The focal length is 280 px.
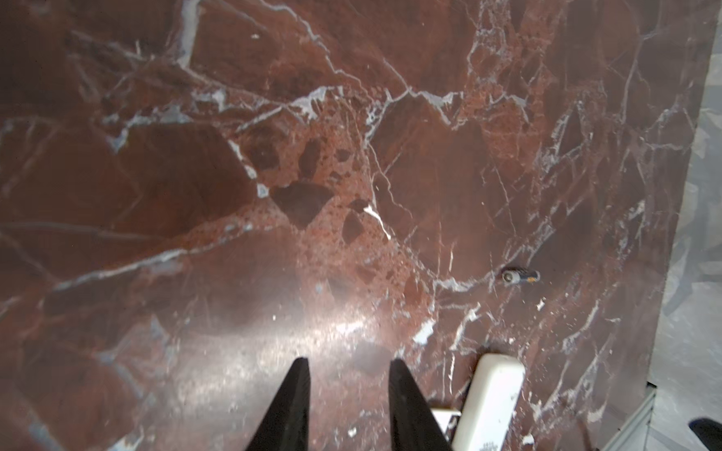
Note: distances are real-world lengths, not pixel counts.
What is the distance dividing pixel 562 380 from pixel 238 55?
0.446 metres

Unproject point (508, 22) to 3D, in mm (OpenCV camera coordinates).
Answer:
(103, -134, 194)

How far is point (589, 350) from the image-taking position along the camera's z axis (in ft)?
1.229

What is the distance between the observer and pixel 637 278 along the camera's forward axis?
0.423 m

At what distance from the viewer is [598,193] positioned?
311mm

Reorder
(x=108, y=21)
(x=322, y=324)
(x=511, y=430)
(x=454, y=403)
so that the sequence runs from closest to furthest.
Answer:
(x=108, y=21) < (x=322, y=324) < (x=454, y=403) < (x=511, y=430)

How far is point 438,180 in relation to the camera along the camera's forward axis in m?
0.187

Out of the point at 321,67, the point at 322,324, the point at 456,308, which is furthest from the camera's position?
the point at 456,308

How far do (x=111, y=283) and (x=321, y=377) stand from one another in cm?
11.5

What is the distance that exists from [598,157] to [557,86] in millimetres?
111

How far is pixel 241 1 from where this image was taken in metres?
0.112

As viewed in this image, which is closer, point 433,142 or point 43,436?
point 43,436

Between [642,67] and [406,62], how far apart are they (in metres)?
0.336

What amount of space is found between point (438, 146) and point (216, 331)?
161mm

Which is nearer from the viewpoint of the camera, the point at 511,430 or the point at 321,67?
the point at 321,67

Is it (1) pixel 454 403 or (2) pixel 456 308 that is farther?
(1) pixel 454 403

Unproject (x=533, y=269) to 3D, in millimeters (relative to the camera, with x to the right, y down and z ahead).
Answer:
(162, 38, 268)

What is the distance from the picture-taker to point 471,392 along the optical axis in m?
0.241

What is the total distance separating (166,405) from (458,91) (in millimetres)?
228

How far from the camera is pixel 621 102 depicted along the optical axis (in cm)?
30.0

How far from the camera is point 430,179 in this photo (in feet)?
0.601

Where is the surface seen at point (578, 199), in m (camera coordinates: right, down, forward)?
(0.223, -0.025, 0.290)

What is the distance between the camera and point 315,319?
15.7 centimetres
